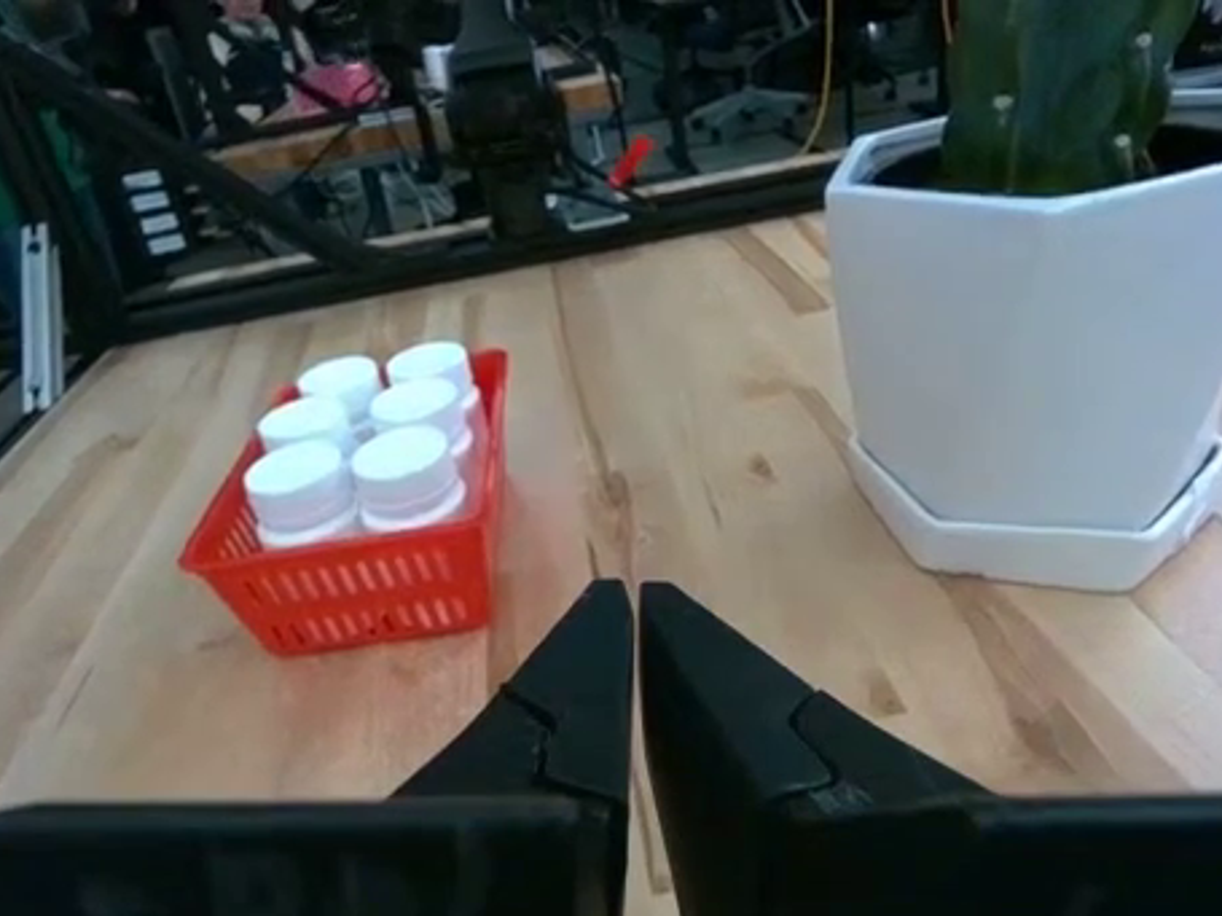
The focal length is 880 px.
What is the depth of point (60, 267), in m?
0.681
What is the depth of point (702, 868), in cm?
7.7
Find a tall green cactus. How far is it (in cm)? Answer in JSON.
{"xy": [1059, 63], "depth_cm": 24.4}
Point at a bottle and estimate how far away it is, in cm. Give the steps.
Position in the image: (414, 492)
Opposite edges: (355, 486), (455, 470)
Apparent size = √((455 − 355)² + (486 − 470)²) = 101 px
Real size ≈ 3.5 cm
Distance = focal length × real size / apparent size = 880 × 3.5 / 101 = 30.5 cm
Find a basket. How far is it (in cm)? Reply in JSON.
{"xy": [371, 589], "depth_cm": 31.5}
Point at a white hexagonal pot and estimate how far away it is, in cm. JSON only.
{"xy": [1046, 312], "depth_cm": 24.5}
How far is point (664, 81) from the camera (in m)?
4.227
